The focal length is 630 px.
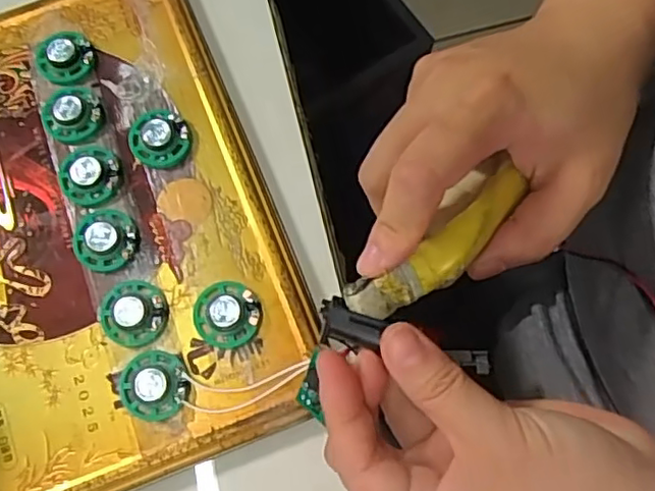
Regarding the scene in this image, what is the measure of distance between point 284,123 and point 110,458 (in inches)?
6.81

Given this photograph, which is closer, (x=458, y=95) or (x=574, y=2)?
(x=458, y=95)

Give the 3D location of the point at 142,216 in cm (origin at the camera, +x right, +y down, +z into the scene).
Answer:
(-8.3, -1.3, 27.6)

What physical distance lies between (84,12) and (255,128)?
0.106 meters

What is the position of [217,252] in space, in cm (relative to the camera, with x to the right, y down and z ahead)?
(-4.9, 0.3, 27.4)

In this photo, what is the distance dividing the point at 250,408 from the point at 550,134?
6.01 inches

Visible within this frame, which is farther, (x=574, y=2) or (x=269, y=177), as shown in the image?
(x=269, y=177)

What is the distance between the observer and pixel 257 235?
0.276 m

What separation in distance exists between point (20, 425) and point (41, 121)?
139 millimetres

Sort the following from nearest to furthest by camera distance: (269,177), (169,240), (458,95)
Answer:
(458,95) < (169,240) < (269,177)

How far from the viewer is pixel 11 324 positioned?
0.862ft

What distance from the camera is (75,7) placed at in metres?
0.310

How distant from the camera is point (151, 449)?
249 millimetres

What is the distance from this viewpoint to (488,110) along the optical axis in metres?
0.197

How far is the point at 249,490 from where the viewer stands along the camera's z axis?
25.9cm

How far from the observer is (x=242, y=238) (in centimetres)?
27.6

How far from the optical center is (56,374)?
0.845 feet

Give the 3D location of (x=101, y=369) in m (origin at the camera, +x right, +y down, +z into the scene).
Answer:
(-0.095, 0.052, 0.258)

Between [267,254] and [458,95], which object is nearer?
[458,95]

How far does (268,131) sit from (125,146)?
0.069 meters

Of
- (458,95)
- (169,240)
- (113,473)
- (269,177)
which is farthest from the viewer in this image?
(269,177)

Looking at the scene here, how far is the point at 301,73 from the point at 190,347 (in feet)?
1.983

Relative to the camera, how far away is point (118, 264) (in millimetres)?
267
